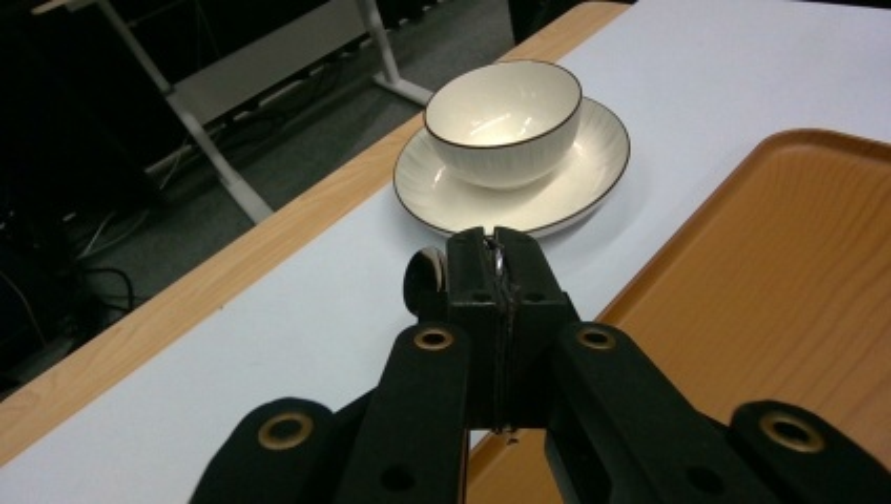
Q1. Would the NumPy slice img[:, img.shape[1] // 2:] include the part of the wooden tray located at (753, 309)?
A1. yes

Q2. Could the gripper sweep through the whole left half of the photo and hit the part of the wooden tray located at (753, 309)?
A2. no

